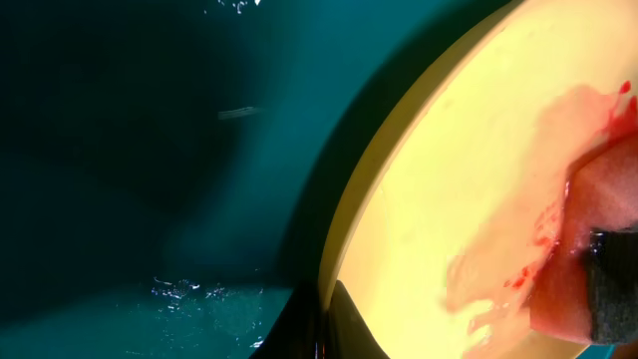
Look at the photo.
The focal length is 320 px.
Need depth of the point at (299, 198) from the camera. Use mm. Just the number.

89

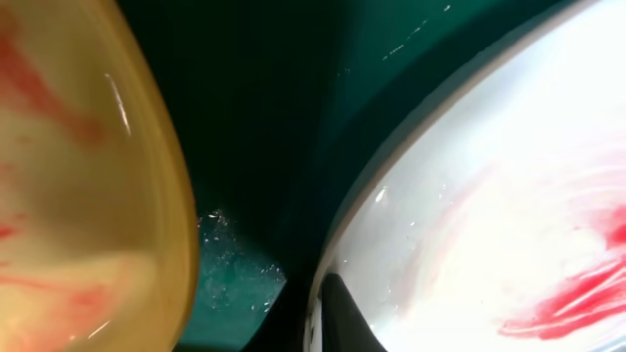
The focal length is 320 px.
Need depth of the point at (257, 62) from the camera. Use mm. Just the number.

68

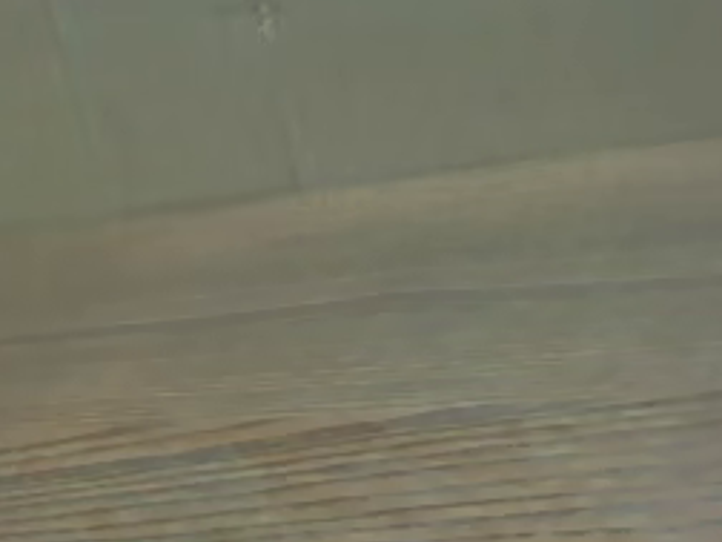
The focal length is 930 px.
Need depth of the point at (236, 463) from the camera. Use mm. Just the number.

412

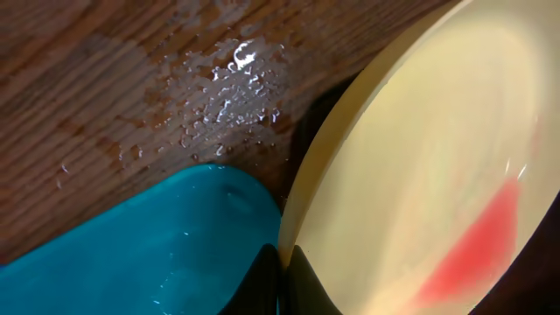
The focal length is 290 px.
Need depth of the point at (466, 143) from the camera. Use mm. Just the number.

132

